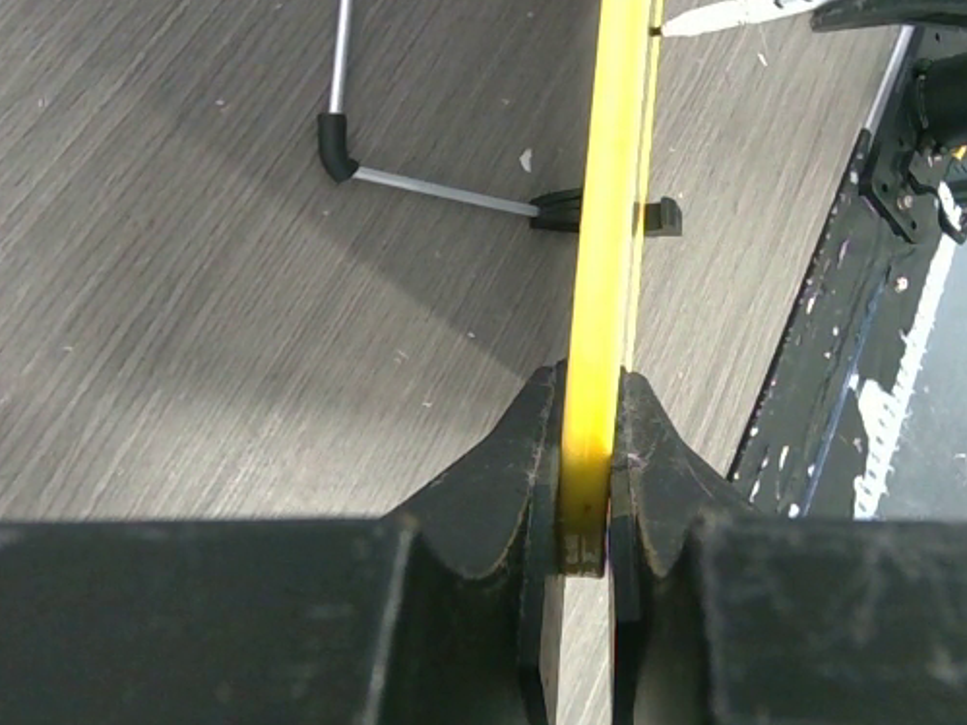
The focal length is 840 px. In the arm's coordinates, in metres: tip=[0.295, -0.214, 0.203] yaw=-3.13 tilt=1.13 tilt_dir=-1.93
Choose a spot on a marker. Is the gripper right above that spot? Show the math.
Marker: pixel (768, 4)
Going straight down, the gripper lands at: (263, 389)
Gap right in the image ≈ 0.114 m
Gap up in the image ≈ 0.126 m
Image right, in the arm's axes = (cos(yaw), sin(yaw)) = (cos(-3.13), sin(-3.13)) = (-1.000, -0.012)
Image up, in the arm's axes = (-sin(yaw), cos(yaw)) = (0.012, -1.000)
Move = gap right × image right + gap up × image up = 0.114 × (-1.000, -0.012) + 0.126 × (0.012, -1.000) = (-0.112, -0.127) m
New position = tip + move = (0.295, -0.214) + (-0.112, -0.127) = (0.183, -0.341) m
Length of the move = √((-0.112)² + (-0.127)²) = 0.169 m
Lined up (within 0.02 m)? 0.169 ≥ 0.02, so no
